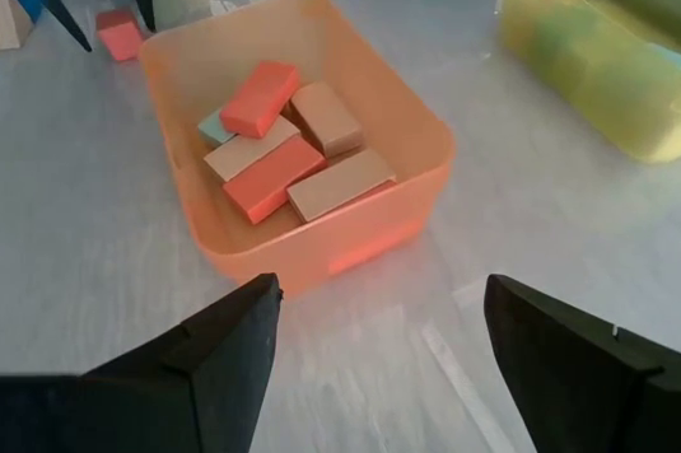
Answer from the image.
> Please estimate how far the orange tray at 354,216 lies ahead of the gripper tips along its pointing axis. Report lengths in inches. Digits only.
3.1
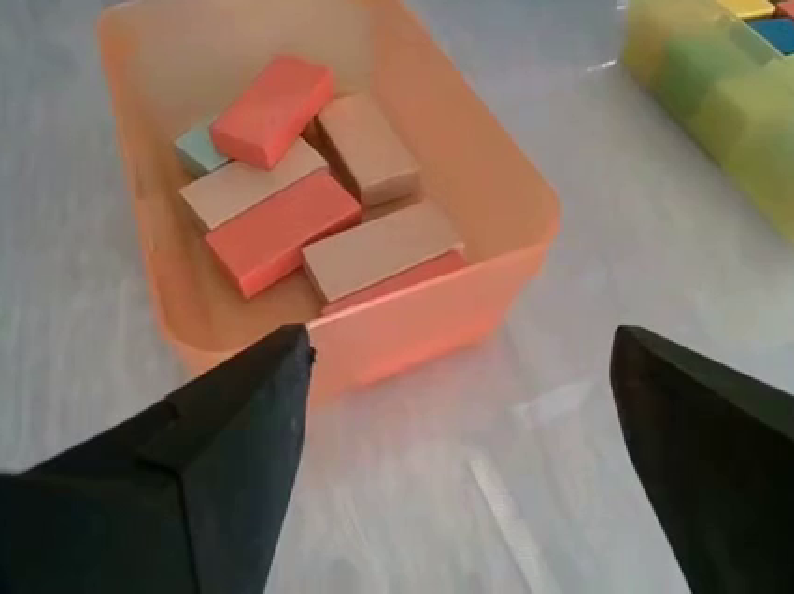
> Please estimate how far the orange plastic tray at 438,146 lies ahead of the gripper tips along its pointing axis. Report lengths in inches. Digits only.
6.5
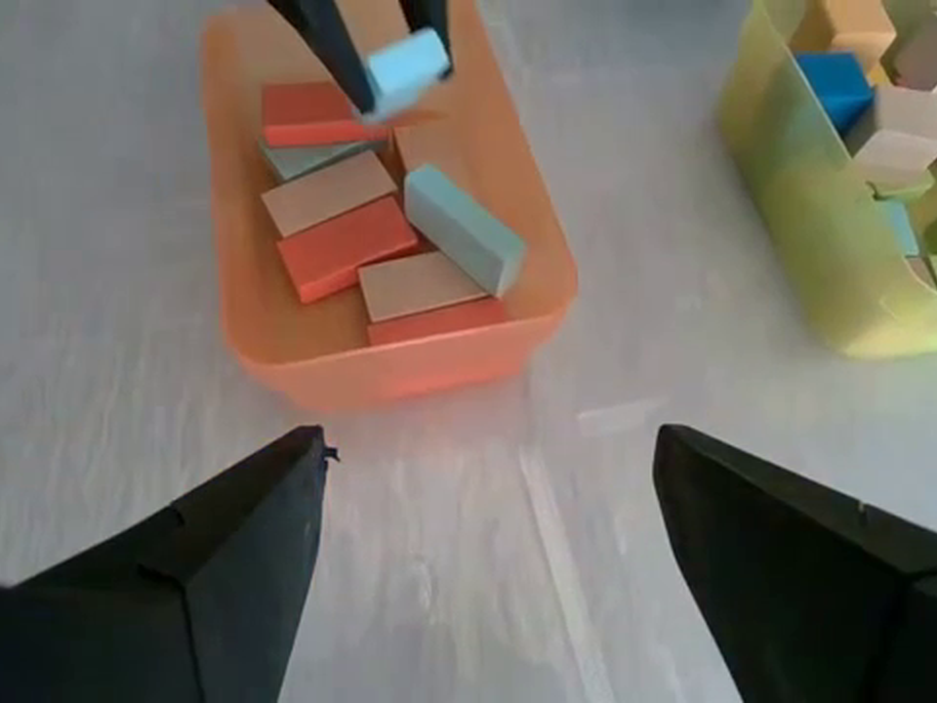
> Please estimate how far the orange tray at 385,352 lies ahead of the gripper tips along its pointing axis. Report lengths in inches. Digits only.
4.2
